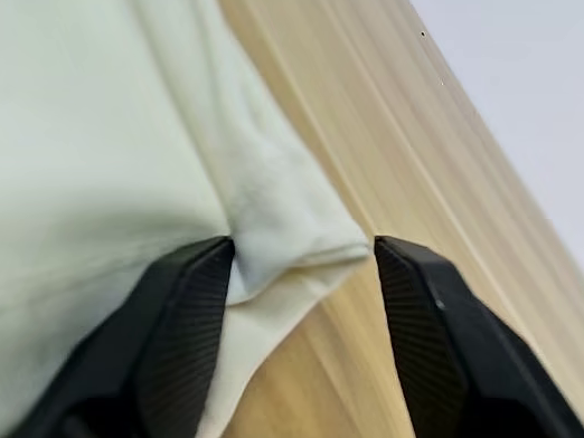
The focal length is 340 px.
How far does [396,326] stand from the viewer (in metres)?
0.083

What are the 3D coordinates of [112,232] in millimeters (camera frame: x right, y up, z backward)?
(-43, -3, -79)

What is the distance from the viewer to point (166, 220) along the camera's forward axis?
0.292ft

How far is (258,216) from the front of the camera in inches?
3.88

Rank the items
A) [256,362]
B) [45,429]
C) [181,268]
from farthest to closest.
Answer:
1. [256,362]
2. [181,268]
3. [45,429]

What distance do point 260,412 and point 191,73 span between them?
10.3cm

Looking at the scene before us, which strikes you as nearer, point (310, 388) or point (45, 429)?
point (45, 429)

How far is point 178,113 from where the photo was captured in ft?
0.331

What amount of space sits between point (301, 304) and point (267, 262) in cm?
1.8

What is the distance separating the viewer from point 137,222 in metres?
0.084

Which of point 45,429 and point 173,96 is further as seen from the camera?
point 173,96

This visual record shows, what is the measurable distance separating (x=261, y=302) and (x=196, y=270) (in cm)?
3.2

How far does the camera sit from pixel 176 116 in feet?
0.329

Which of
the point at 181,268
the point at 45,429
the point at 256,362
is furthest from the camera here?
the point at 256,362

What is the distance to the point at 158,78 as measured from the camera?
0.102m

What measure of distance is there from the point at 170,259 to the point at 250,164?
0.042m

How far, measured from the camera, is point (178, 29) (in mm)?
107

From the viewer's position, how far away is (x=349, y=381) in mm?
112

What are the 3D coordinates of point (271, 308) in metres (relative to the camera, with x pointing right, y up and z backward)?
(-0.006, -0.026, -0.099)

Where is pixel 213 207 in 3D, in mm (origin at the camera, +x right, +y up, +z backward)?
(-23, 3, -97)

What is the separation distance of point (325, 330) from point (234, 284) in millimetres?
34
